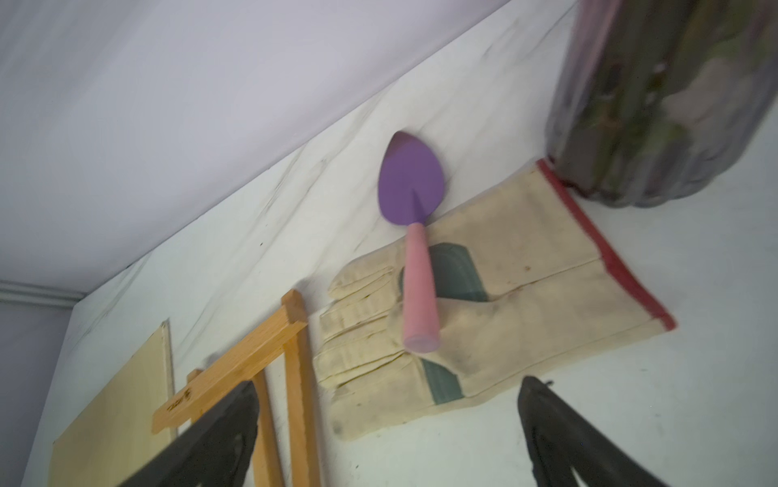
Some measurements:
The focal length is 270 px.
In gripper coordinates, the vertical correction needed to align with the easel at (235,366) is 5.7 inches down.
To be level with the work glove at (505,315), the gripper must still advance 3.5 inches.
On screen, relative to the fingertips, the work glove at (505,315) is higher.
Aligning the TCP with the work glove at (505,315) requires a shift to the right.
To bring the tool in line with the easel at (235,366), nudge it left.
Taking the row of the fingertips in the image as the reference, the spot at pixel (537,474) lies below it.
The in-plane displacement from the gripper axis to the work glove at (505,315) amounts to 3.3 inches to the right and 1.7 inches down.
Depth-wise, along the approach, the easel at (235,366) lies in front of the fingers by 5.2 inches.
